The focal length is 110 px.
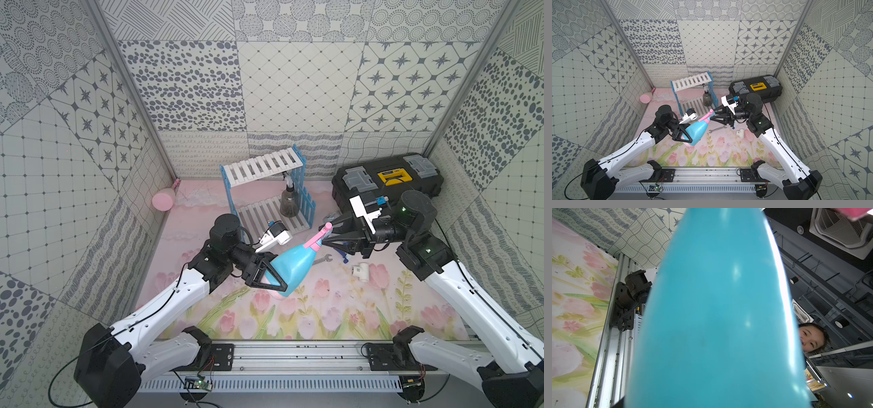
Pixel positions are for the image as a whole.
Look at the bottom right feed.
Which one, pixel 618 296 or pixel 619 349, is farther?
pixel 618 296

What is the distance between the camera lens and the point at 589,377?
26.3cm

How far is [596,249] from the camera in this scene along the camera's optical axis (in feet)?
1.523

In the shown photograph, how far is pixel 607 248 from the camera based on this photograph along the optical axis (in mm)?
554

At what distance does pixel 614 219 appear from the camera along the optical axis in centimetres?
48.6

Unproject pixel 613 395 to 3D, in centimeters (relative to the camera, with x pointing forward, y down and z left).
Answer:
(28.3, 21.3, 24.3)

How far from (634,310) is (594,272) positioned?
0.585 ft

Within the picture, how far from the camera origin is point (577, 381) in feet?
0.805

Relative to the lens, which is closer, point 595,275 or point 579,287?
point 579,287

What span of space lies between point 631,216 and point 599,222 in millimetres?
131

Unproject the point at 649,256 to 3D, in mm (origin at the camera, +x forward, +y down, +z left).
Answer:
(641, -264, 347)

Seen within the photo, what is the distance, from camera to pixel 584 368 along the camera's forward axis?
264 mm

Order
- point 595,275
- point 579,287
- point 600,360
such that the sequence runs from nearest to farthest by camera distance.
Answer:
point 600,360 < point 579,287 < point 595,275

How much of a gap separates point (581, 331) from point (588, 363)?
8.2 cm

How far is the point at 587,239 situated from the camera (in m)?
0.478

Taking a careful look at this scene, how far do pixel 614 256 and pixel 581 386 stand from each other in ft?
1.770

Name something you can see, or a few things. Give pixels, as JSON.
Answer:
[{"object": "bottle", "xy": [717, 311]}]

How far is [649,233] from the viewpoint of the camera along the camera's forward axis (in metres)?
0.561
